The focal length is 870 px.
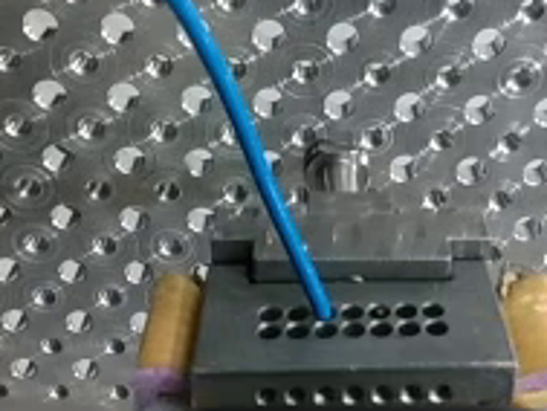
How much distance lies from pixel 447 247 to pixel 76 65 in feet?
0.492

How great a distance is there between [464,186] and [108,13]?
0.369ft

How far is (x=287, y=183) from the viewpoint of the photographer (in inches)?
10.20

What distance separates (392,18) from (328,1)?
1.8cm

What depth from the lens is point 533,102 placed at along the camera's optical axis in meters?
0.241

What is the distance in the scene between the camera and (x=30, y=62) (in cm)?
24.2

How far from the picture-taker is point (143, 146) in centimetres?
25.4

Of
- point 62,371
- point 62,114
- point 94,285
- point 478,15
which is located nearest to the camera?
point 478,15

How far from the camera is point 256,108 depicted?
247mm

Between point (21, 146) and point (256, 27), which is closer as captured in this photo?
point (256, 27)

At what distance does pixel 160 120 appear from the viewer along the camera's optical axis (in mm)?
249

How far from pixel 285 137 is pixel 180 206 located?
39mm

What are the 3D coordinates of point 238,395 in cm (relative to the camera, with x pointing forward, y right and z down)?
(11.3, -0.4, 2.4)

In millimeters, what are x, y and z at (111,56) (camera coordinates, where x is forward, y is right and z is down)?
(240, -44, -40)

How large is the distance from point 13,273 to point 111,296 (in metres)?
0.031

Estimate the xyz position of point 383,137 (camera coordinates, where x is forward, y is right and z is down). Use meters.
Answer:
(0.250, 0.032, -0.020)

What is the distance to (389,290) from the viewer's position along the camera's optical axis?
0.122 m

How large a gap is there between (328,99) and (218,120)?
0.032 meters

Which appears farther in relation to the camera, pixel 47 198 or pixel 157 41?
pixel 47 198

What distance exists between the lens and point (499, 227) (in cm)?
26.4

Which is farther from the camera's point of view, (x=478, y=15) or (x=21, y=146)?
(x=21, y=146)

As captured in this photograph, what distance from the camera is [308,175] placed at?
0.251 meters

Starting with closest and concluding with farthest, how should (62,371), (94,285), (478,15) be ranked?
(478,15)
(94,285)
(62,371)
